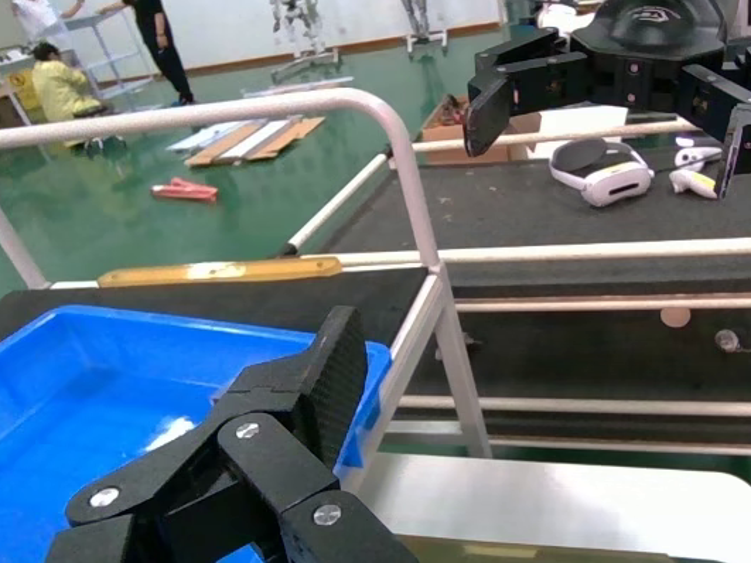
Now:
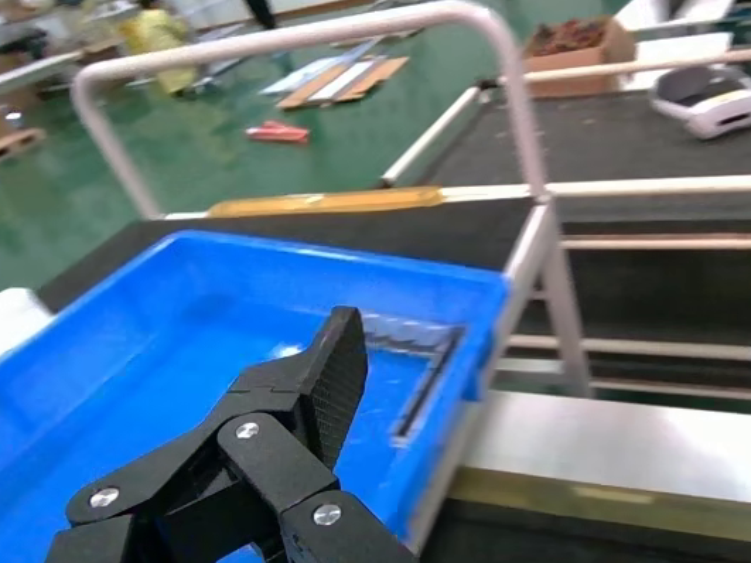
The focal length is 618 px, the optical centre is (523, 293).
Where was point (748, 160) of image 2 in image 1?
[635, 227]
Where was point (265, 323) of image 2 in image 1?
[152, 396]
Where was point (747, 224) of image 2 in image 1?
[633, 287]
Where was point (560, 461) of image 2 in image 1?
[456, 521]
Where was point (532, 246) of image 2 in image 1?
[421, 314]
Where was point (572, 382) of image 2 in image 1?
[472, 442]
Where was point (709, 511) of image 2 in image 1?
[590, 561]
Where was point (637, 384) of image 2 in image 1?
[541, 440]
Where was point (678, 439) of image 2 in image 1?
[564, 493]
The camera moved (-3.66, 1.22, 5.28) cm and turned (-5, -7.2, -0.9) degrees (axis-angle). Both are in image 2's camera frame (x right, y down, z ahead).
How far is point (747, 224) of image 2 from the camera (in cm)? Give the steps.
In image 1: (633, 287)
Lens distortion: small
Corrected for the turn = (633, 287) rotated by (5, 7.2, 0.9) degrees = (717, 234)
Disparity in x = 717 − 747 = -30 px
Pixels from centre = 717 − 523 = 194 px
Depth = (focal length × move right − pixels from centre × move ahead) / disparity = (618 × (-3.66) − 194 × 5.28) / (-30) = (-2261.88 − 1024.32) / (-30) = -3286.2 / (-30) = 109.5 cm
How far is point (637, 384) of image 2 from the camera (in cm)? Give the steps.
In image 1: (541, 440)
Lens distortion: small
Corrected for the turn = (541, 440) rotated by (5, 7.2, 0.9) degrees = (617, 386)
Disparity in x = 617 − 637 = -20 px
Pixels from centre = 617 − 523 = 94 px
Depth = (focal length × move right − pixels from centre × move ahead) / disparity = (618 × (-3.66) − 94 × 5.28) / (-20) = (-2261.88 − 496.32) / (-20) = -2758.2 / (-20) = 137.9 cm
